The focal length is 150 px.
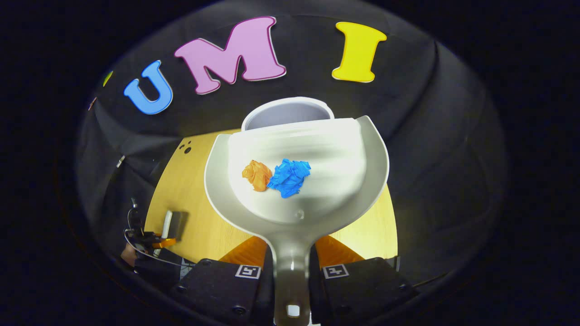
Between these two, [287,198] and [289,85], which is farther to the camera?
[289,85]

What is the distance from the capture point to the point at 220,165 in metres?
0.165

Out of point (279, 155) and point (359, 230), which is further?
point (359, 230)

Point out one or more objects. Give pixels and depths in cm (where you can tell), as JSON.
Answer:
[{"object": "broom", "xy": [168, 222]}, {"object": "blue paper scrap", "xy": [289, 176], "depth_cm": 15.6}, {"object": "orange paper scrap", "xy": [256, 175], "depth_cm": 16.4}, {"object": "white dustpan", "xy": [344, 180], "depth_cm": 14.3}, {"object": "desktop", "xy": [199, 212], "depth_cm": 42.8}, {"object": "white ribbed garbage bin", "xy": [288, 113]}]

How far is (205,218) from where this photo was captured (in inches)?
16.30

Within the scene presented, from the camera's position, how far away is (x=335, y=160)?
154mm

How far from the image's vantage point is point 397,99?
391 mm

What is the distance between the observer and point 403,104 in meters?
0.402

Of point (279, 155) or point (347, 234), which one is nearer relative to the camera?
point (279, 155)

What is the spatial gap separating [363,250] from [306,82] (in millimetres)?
607

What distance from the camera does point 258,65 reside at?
32.6 cm

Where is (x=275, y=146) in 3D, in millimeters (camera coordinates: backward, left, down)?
(-172, 19, -27)

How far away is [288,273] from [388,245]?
0.401 metres

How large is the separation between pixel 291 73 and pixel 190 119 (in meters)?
0.514

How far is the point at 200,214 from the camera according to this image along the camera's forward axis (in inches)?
16.70

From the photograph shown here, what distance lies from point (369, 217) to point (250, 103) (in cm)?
60.4

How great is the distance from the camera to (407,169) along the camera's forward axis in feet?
1.729

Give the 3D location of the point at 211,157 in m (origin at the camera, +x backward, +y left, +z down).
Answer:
(-0.154, 0.094, -0.013)
